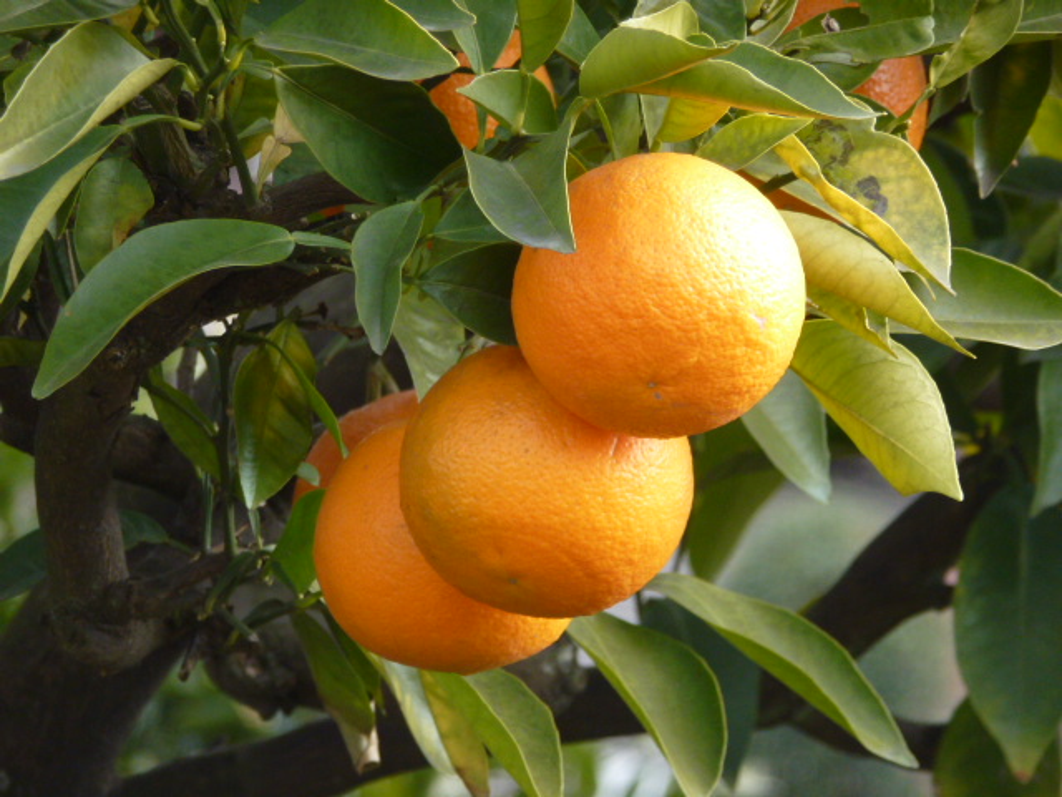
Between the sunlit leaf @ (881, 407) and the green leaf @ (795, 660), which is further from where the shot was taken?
The green leaf.
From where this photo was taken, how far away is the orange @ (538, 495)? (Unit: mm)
Close to 472 millimetres.
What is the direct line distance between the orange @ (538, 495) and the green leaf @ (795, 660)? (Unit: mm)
It comes to 172 millimetres.
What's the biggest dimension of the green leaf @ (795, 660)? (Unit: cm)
I'd say 9.3 centimetres.
